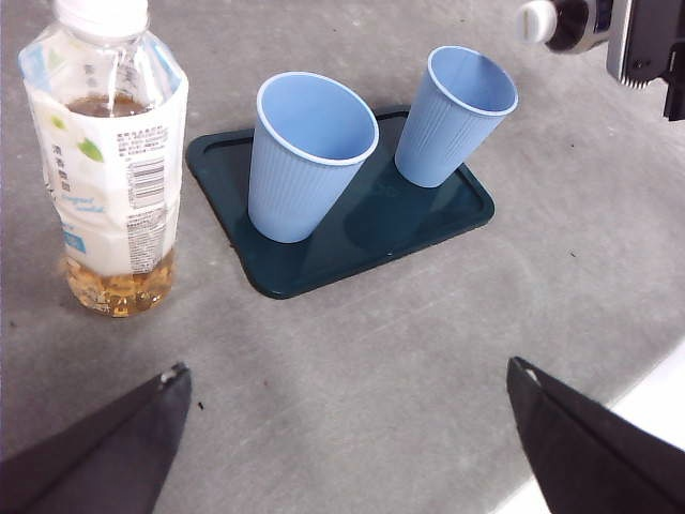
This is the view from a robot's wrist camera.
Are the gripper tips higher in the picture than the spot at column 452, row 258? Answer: no
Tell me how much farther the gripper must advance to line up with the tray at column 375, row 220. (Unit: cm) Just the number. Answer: 31.2
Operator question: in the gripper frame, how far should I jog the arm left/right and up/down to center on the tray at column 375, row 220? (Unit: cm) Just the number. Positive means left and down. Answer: [-2.1, 4.9]
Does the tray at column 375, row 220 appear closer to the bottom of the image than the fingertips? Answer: no
